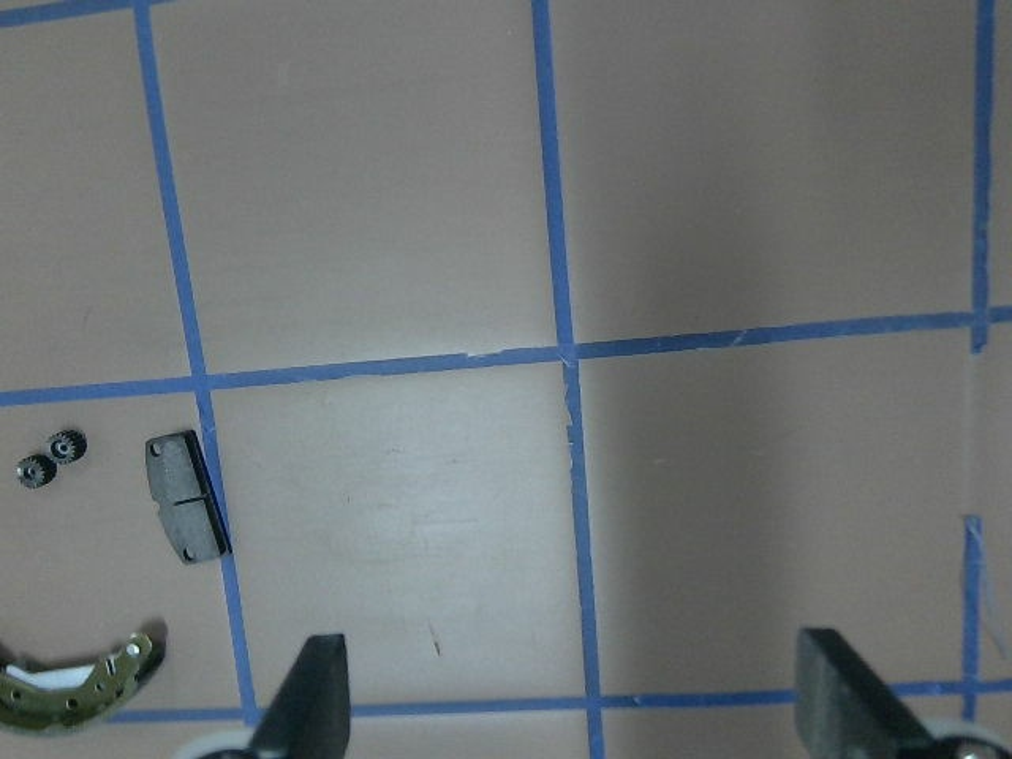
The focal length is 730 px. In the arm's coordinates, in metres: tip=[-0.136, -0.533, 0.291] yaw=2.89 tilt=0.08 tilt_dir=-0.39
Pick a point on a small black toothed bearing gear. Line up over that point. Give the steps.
Small black toothed bearing gear: pixel (68, 443)
Spot straight below the gripper: (572, 424)
Error right in the picture: about -0.330 m
Error up in the picture: about -0.010 m
Picture right, in the arm's axes = (cos(yaw), sin(yaw)) = (cos(2.89), sin(2.89)) = (-0.969, 0.249)
Picture up, in the arm's axes = (-sin(yaw), cos(yaw)) = (-0.249, -0.969)
Move = error right * picture right + error up * picture up = -0.330 * (-0.969, 0.249) + (-0.010) * (-0.249, -0.969) = (0.322, -0.072) m
Target = tip + move = (-0.136, -0.533) + (0.322, -0.072) = (0.186, -0.605) m
Distance to move = sqrt(0.322^2 + (-0.072)^2) = 0.330 m
Lined up before the move (within 0.02 m)? 0.330 >= 0.02, so no
